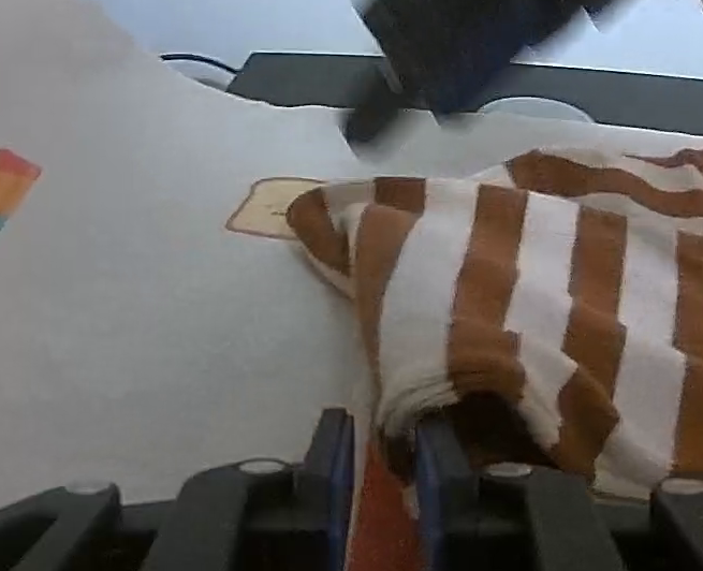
The distance from the camera to the spot at pixel (27, 189) comes out to twenty-nine centimetres.
Seen from the camera, the spot at pixel (119, 282) lies at a depth of twenty-six centimetres.
Looking through the camera, the spot at pixel (321, 556) is about ten centimetres away.
Comparing the spot at pixel (89, 56) and the spot at pixel (86, 367), the more distant object is the spot at pixel (89, 56).
The camera sees the spot at pixel (665, 68) at a depth of forty-three centimetres.
Judging by eye, the spot at pixel (151, 76) is thirty-six centimetres from the camera.
